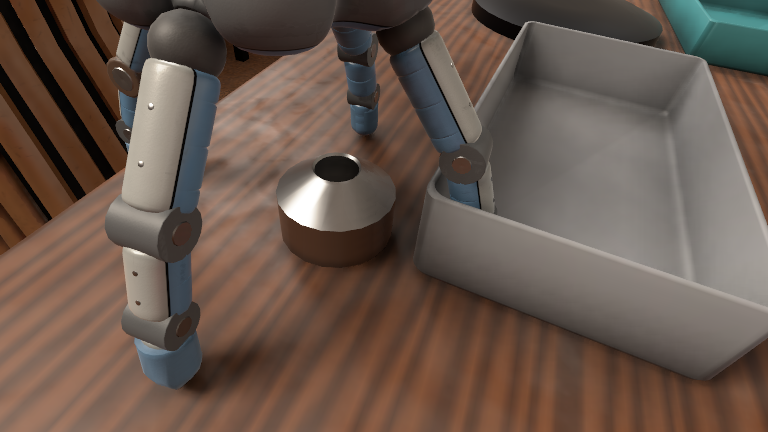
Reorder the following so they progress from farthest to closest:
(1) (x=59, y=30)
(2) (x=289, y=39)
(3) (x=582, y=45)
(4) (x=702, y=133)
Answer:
(1) (x=59, y=30)
(3) (x=582, y=45)
(4) (x=702, y=133)
(2) (x=289, y=39)

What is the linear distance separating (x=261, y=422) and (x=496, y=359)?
0.113m

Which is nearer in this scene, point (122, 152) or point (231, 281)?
point (231, 281)

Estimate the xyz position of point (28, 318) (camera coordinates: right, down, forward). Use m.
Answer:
(-0.173, 0.050, 0.200)

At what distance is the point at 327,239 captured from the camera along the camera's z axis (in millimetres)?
221

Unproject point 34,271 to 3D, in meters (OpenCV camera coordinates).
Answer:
(-0.187, 0.030, 0.220)

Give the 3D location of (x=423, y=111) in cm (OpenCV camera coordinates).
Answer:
(1.7, -4.4, 17.3)

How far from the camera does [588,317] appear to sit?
203 millimetres

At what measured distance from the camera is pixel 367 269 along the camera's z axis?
0.238 metres

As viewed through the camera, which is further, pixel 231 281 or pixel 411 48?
pixel 231 281

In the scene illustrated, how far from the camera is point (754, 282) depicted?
7.53 inches

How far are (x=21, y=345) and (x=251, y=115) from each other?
0.222 meters

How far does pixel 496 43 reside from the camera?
0.515 meters

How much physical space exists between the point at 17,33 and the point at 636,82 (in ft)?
2.477

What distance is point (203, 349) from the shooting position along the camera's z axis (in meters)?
0.196

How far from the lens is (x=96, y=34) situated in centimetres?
62.8

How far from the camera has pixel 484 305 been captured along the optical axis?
226 millimetres

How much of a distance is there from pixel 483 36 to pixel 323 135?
1.019 feet

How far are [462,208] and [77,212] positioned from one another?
233mm

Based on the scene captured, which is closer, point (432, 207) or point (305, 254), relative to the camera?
point (432, 207)

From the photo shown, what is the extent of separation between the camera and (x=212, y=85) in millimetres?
135

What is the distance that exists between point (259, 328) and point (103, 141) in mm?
603

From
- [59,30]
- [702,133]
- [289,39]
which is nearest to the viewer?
[289,39]
